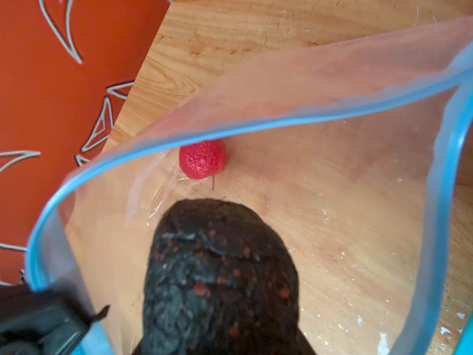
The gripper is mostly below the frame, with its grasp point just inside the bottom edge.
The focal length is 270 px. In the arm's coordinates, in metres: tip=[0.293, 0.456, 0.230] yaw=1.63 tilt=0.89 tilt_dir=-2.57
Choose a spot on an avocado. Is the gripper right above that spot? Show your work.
Avocado: pixel (218, 285)
Going straight down, the gripper lands at: (328, 290)
Gap right in the picture ~ 0.018 m (measured parallel to the ground, though from here the point appears left of the landing spot)
Gap up in the picture ~ 0.019 m
Picture right, in the arm's axes = (cos(yaw), sin(yaw)) = (cos(1.63), sin(1.63)) = (-0.059, 0.998)
Picture up, in the arm's axes = (-sin(yaw), cos(yaw)) = (-0.998, -0.059)
Move = gap right * picture right + gap up * picture up = 0.018 * (-0.059, 0.998) + 0.019 * (-0.998, -0.059) = (-0.020, 0.017) m
New position = tip + move = (0.293, 0.456) + (-0.020, 0.017) = (0.273, 0.473) m
Distance to move = sqrt((-0.020)**2 + 0.017**2) = 0.026 m
Lined up (within 0.02 m)? 0.026 >= 0.02, so no
